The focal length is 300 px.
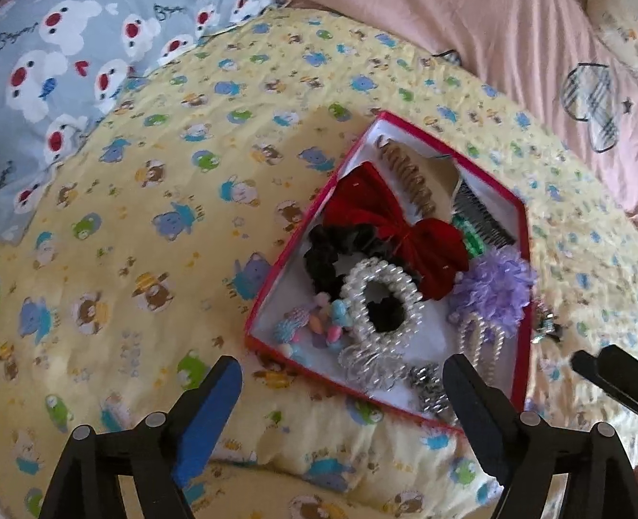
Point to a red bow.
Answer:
(385,218)

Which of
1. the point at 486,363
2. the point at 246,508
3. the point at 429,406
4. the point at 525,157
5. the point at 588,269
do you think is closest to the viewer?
the point at 246,508

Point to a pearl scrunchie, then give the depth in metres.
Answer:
(380,303), 0.191 metres

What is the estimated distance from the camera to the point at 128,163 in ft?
0.713

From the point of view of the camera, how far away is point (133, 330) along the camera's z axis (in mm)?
154

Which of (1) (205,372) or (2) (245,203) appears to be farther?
(2) (245,203)

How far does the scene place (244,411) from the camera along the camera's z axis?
0.485ft

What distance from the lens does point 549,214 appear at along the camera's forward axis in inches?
14.07

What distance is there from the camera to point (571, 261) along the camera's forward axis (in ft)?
1.054

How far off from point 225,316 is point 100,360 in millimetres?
90

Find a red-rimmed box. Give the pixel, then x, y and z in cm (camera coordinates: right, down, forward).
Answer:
(289, 258), at (-2.0, -0.1, 19.6)

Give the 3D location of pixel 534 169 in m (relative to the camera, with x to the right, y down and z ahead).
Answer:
(0.352, -0.158, 0.380)

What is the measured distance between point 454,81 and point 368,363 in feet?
1.492

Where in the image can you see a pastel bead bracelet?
(318, 324)

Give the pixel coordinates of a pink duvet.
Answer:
(481, 22)

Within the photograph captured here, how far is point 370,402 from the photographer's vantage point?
16.3 centimetres

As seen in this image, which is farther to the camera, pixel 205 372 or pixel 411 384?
pixel 411 384

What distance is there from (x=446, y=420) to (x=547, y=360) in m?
0.158

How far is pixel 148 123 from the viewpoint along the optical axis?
9.73 inches

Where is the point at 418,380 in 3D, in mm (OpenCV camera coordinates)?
(69, 84, 187)

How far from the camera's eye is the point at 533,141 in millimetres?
392

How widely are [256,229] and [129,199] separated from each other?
113 millimetres

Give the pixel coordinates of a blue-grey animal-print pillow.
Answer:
(49, 70)
